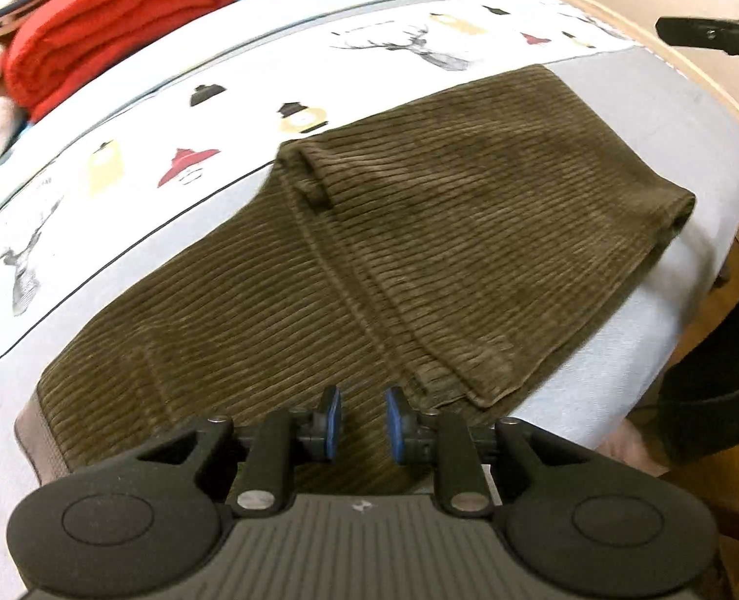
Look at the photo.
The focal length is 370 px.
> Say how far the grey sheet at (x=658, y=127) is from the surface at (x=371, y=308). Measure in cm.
~50.2 cm
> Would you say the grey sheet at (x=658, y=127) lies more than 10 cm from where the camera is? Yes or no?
yes
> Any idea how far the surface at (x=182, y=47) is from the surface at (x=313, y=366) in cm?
~66.1 cm
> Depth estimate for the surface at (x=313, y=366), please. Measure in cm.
~20.1 cm
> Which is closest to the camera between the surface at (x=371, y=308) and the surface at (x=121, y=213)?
the surface at (x=371, y=308)
